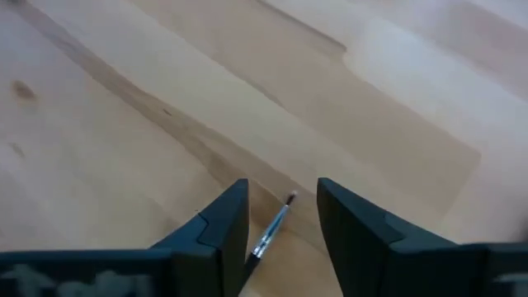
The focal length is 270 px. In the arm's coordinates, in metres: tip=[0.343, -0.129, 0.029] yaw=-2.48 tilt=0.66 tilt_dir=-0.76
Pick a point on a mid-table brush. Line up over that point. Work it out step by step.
Mid-table brush: at (268, 235)
Spot straight below the gripper: (289, 200)
Error right in the image ≈ -0.012 m
Error up in the image ≈ -0.019 m
Image right, in the arm's axes = (cos(yaw), sin(yaw)) = (cos(-2.48), sin(-2.48)) = (-0.789, -0.614)
Image up, in the arm's axes = (-sin(yaw), cos(yaw)) = (0.614, -0.789)
Move = error right · image right + error up · image up = -0.012 · (-0.789, -0.614) + (-0.019) · (0.614, -0.789) = (-0.002, 0.022) m
New position = tip + move = (0.343, -0.129) + (-0.002, 0.022) = (0.341, -0.107) m
Length of the move = √((-0.002)² + 0.022²) = 0.022 m
Lined up already (within 0.02 m)? 0.022 ≥ 0.02, so no
